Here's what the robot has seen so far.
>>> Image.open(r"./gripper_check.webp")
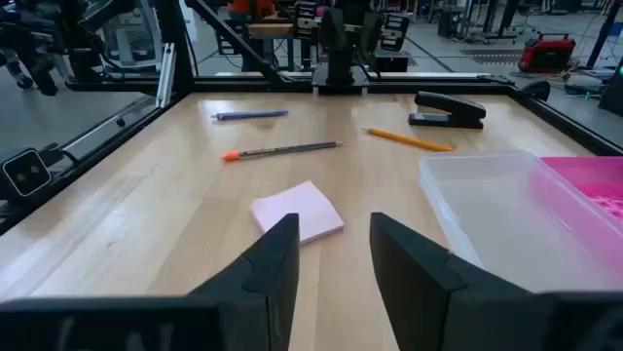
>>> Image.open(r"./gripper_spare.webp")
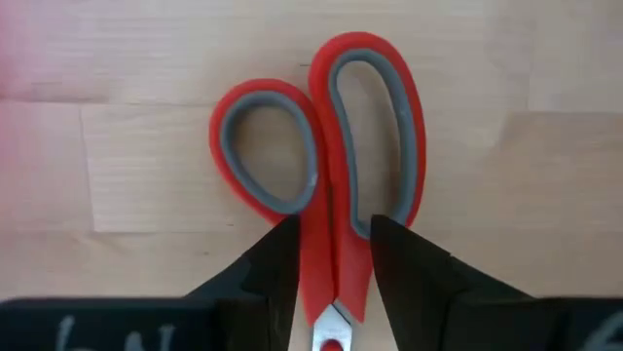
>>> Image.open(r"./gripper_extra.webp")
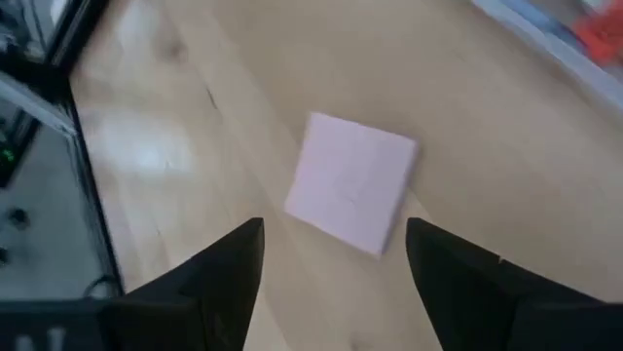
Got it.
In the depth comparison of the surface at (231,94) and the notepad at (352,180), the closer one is the notepad at (352,180).
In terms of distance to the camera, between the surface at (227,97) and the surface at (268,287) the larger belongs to the surface at (227,97).
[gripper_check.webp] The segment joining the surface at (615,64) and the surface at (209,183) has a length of 485.3 cm.
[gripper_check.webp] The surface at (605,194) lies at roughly 35.1 cm from the camera.
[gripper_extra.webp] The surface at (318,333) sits 21.4 cm from the camera.
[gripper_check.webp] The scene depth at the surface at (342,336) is 21.6 cm.
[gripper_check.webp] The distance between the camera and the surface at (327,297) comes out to 24.4 cm.
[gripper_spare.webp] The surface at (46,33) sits 9.4 cm from the camera.
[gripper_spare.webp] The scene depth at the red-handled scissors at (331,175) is 9.7 cm.
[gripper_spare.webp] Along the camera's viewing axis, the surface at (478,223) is 11.3 cm out.
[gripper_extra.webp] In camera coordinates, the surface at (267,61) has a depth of 26.7 cm.
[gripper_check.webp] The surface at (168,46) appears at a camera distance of 68.7 cm.
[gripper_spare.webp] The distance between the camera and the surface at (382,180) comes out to 10.5 cm.
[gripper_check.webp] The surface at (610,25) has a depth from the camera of 343.2 cm.
